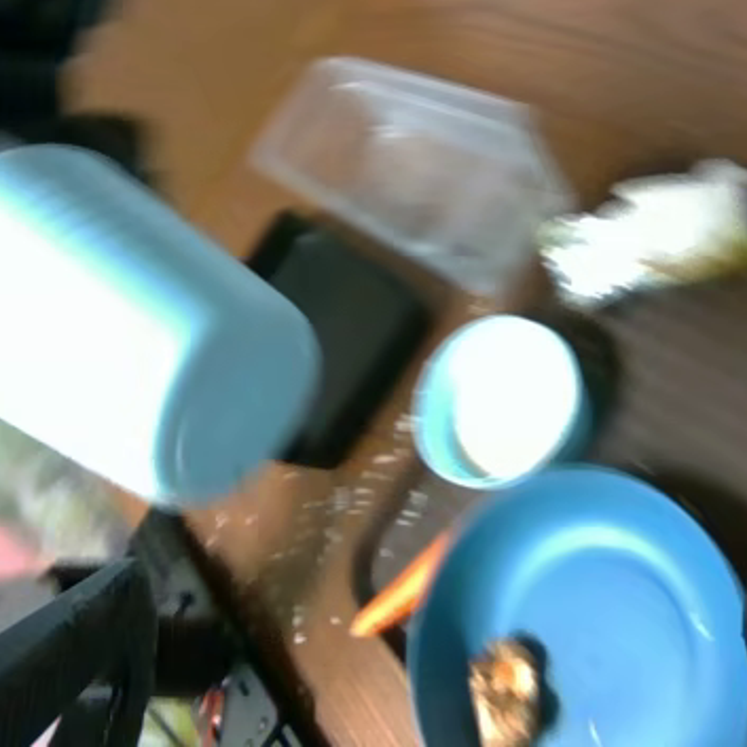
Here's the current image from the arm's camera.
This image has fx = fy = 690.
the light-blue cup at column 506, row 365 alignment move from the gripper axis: 0.035 m to the right, 0.138 m down
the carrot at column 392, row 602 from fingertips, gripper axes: 0.045 m to the left, 0.273 m down, 0.287 m forward
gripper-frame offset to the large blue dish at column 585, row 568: 0.078 m to the right, 0.218 m down, 0.259 m forward
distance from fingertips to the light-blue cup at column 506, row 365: 0.410 m
